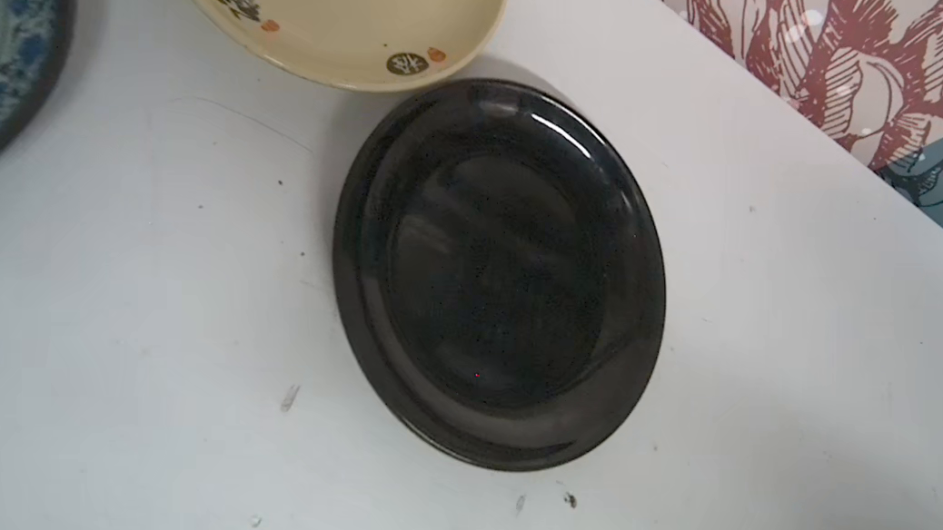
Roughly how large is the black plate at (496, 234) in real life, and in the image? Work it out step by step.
Real size ≈ 14.7 cm
Opposite edges: (451, 83), (546, 466)
Size in the image = √((546 − 451)² + (466 − 83)²) = 395 px
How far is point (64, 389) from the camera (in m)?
0.188
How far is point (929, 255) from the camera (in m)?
0.411
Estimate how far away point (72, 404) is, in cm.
18.8
